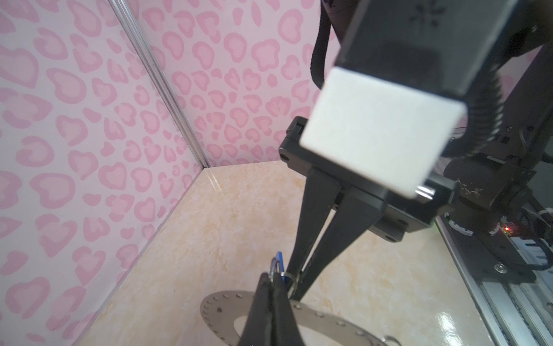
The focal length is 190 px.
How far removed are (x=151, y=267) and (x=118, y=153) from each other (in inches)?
11.86

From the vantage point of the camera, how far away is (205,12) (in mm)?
539

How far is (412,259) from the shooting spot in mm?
346

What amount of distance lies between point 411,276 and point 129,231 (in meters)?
0.674

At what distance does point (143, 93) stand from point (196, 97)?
0.532 ft

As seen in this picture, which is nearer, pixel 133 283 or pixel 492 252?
pixel 492 252

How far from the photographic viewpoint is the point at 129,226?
54.9 cm

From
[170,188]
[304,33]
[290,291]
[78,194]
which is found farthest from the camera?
[170,188]

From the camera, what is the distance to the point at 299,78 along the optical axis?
23.17 inches

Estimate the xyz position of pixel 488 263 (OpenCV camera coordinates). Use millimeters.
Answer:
(348, 134, 305)

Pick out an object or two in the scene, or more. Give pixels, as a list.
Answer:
- grey hole-rimmed keyring [224,314]

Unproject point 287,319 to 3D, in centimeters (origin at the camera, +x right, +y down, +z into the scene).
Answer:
(0.6, 4.6, 6.5)

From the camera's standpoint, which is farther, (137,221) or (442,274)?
(137,221)

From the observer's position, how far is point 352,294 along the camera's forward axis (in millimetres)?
331

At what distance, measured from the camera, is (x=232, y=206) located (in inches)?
23.13

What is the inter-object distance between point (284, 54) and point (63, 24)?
53.3 centimetres

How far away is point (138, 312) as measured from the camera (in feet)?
1.359

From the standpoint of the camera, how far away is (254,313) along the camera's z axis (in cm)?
6.8
